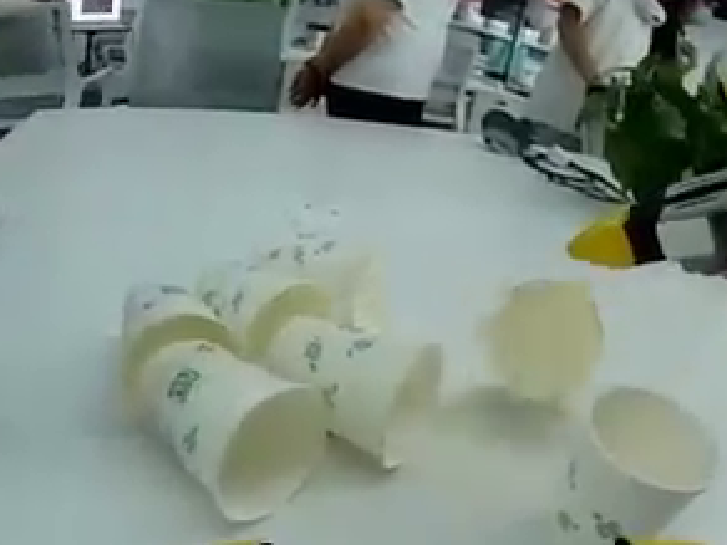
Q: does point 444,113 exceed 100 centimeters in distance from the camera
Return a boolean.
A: true
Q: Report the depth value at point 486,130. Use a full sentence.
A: From where the picture was taken, point 486,130 is about 119.7 centimeters away.
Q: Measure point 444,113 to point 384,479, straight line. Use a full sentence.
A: Going straight from point 444,113 to point 384,479 covers 286.8 centimeters.
